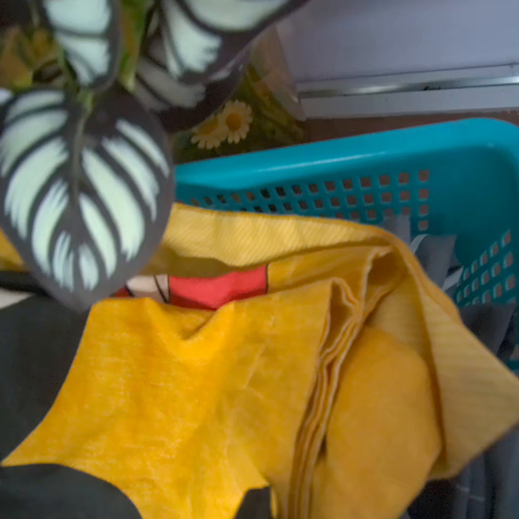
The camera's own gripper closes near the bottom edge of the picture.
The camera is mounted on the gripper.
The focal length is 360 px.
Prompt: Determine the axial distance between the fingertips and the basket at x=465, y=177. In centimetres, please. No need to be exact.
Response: Approx. 14 centimetres.

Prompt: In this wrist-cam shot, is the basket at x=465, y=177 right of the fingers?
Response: Yep.

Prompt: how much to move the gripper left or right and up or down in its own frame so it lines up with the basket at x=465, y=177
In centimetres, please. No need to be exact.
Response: Right by 10 centimetres; up by 6 centimetres.

